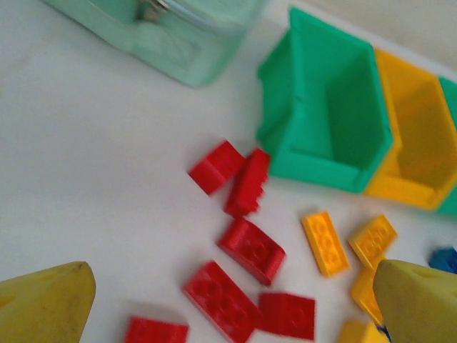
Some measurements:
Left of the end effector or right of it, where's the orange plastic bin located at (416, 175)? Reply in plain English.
Compared with the jaws, the orange plastic bin located at (416, 175) is off to the right.
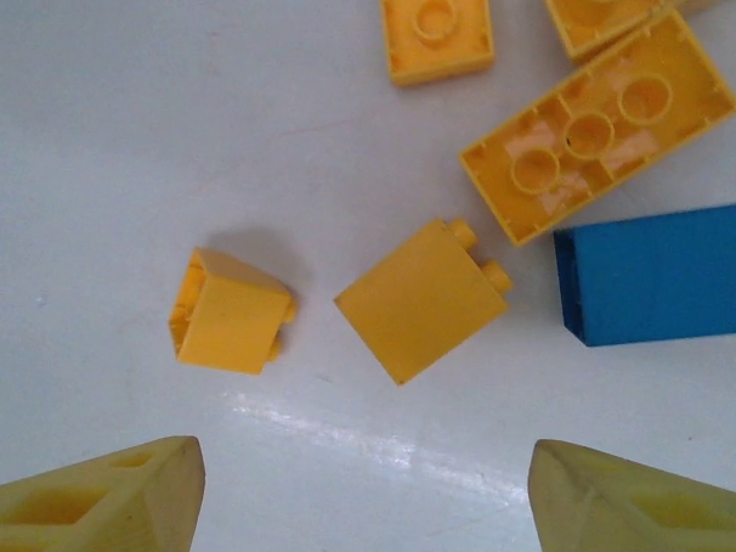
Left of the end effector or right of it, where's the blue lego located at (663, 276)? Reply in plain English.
Compared with the jaws, the blue lego located at (663, 276) is off to the right.
